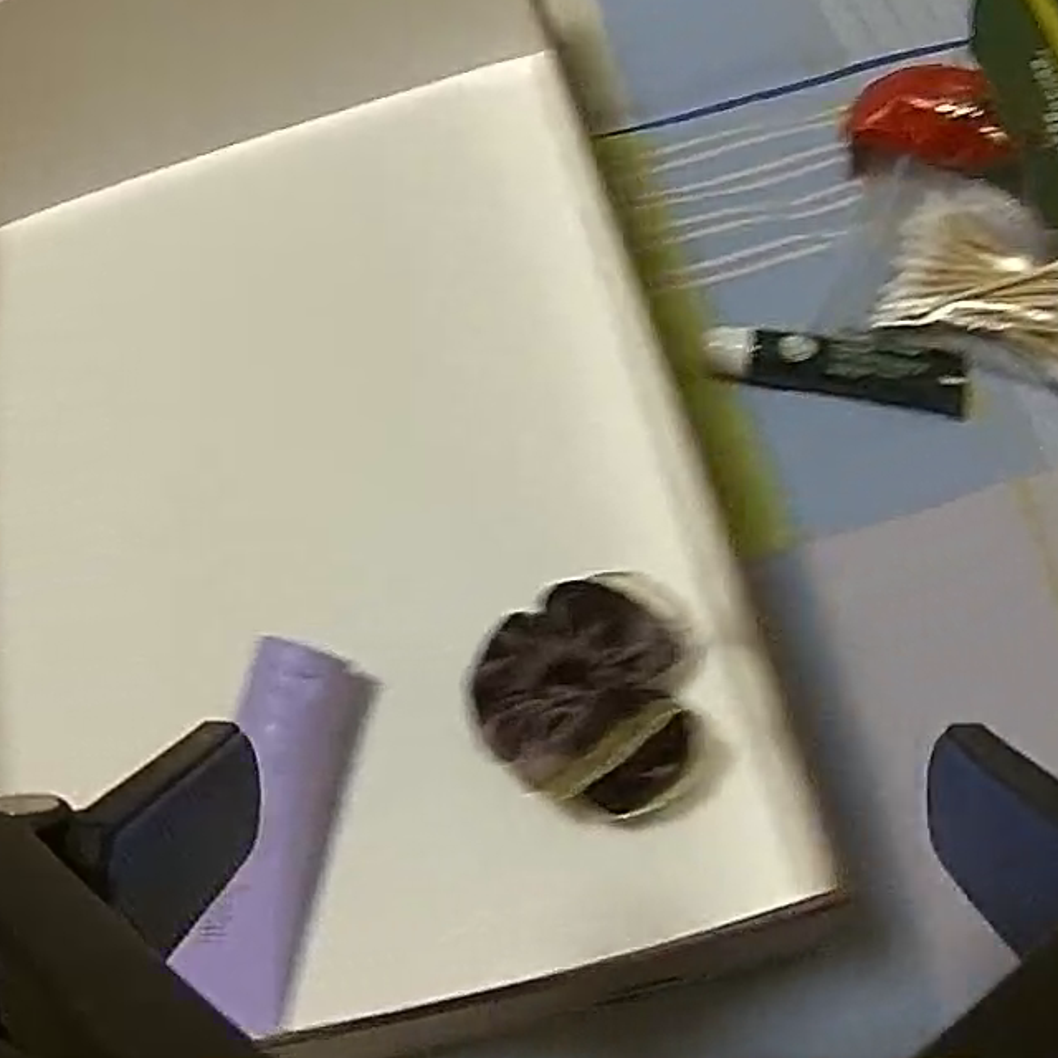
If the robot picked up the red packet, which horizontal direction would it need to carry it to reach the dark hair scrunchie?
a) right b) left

b)

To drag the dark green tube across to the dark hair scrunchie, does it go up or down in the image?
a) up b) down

b)

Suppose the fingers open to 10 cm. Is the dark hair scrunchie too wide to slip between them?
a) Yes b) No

b)

